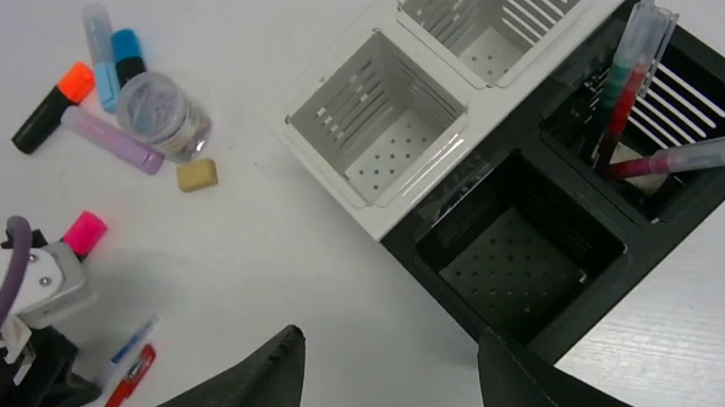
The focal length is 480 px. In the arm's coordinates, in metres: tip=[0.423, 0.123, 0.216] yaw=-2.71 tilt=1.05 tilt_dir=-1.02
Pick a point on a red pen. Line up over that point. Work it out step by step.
Red pen: pixel (135, 377)
Spot straight below the gripper: (456, 347)
Error right in the picture ≈ -0.276 m
Error up in the picture ≈ -0.023 m
Picture right, in the arm's axes = (cos(yaw), sin(yaw)) = (cos(-2.71), sin(-2.71)) = (-0.908, -0.418)
Picture up, in the arm's axes = (-sin(yaw), cos(yaw)) = (0.418, -0.908)
Move = error right × picture right + error up × picture up = -0.276 × (-0.908, -0.418) + (-0.023) × (0.418, -0.908) = (0.241, 0.136) m
Goal = tip + move = (0.423, 0.123) + (0.241, 0.136) = (0.664, 0.259) m
Distance to move = √(0.241² + 0.136²) = 0.277 m
Lined up to begin with (within 0.02 m)? 0.277 ≥ 0.02, so no
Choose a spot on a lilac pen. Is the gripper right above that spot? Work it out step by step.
Lilac pen: pixel (106, 136)
Spot straight below the gripper: (456, 347)
Error right in the picture ≈ -0.317 m
Error up in the picture ≈ 0.197 m
Picture right, in the arm's axes = (cos(yaw), sin(yaw)) = (cos(-2.71), sin(-2.71)) = (-0.908, -0.418)
Picture up, in the arm's axes = (-sin(yaw), cos(yaw)) = (0.418, -0.908)
Move = error right × picture right + error up × picture up = -0.317 × (-0.908, -0.418) + 0.197 × (0.418, -0.908) = (0.370, -0.046) m
Goal = tip + move = (0.423, 0.123) + (0.370, -0.046) = (0.793, 0.077) m
Distance to move = √(0.370² + (-0.046)²) = 0.373 m
Lined up (within 0.02 m)? 0.373 ≥ 0.02, so no
